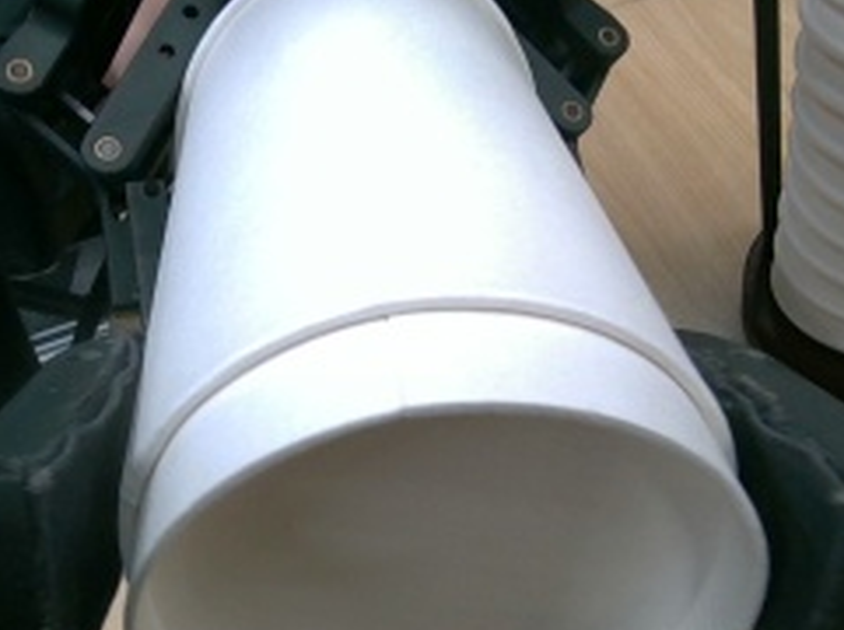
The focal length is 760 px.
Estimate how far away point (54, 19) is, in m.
0.161
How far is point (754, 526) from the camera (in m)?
0.068
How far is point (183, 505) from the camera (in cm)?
6.1
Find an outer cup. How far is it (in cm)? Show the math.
Position in the image: (565, 610)
Opposite edges: (149, 353), (678, 345)
Span in pixels = √((678 - 149)² + (353 - 345)²) = 529 px
Real span ≈ 5.1 cm
Distance from the camera = focal length · real span / span in pixels = 760 · 5.1 / 529 = 7.3 cm
